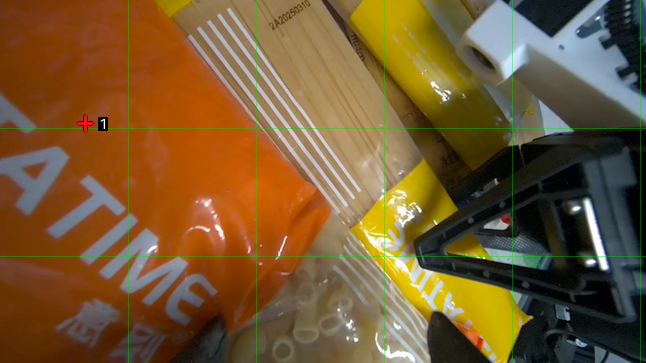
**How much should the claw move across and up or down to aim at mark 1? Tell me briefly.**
Roughly 7.2 centimeters to the left and 6.6 centimeters up.

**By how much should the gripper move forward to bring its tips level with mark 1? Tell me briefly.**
Approximately 1.6 centimeters.

